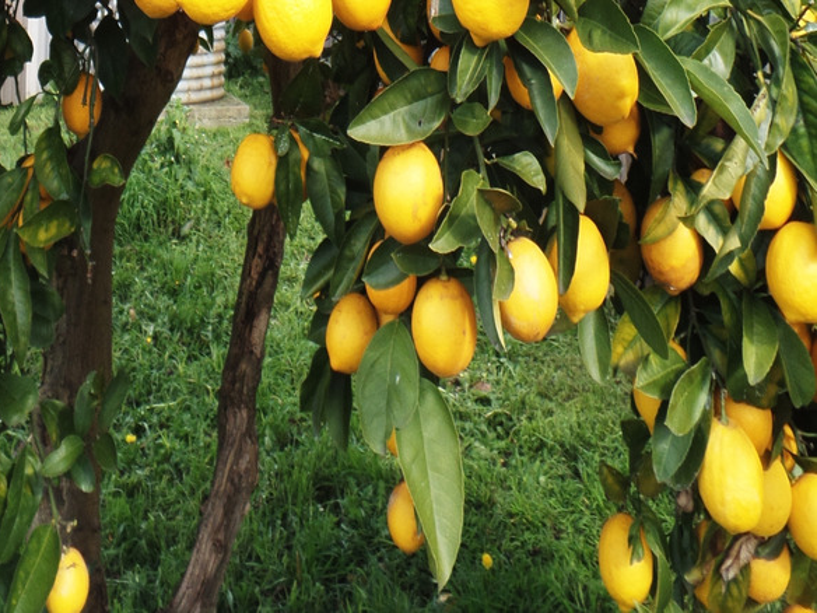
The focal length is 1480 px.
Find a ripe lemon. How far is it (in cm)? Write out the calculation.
Pixel: (732, 479)
Edge pixels: (716, 419), (739, 533)
Size in the image = √((739 − 716)² + (533 − 419)²) = 116 px
Real size ≈ 8.3 cm
Depth = focal length × real size ÷ size in the image = 1480 × 8.3 ÷ 116 = 105.9 cm
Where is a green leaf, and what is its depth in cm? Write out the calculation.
Pixel: (435, 477)
Edge pixels: (424, 379), (444, 584)
Size in the image = √((444 − 424)² + (584 − 379)²) = 206 px
Real size ≈ 12.8 cm
Depth = focal length × real size ÷ size in the image = 1480 × 12.8 ÷ 206 = 92.0 cm
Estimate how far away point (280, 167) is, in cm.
111.8
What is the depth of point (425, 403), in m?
0.965
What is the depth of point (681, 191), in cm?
99.3
